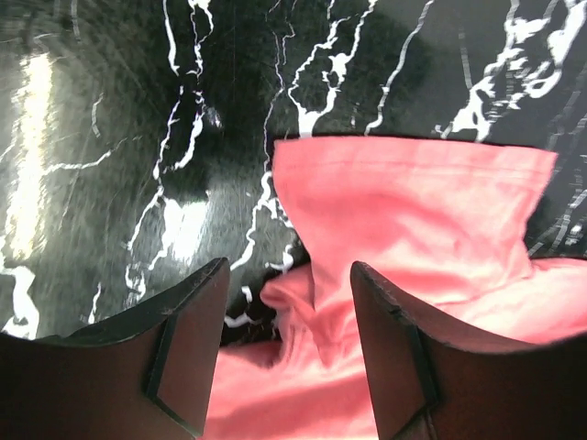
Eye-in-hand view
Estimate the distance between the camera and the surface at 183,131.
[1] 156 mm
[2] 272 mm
[1] 156 mm
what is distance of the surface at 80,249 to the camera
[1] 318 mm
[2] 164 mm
[2] 164 mm
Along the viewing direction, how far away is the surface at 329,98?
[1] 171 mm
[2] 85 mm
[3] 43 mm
[1] 171 mm
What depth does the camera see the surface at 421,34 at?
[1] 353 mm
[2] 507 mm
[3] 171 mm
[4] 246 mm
[3] 171 mm
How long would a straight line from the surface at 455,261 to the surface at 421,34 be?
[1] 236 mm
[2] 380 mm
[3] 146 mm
[3] 146 mm
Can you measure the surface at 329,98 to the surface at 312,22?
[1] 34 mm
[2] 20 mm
[1] 34 mm
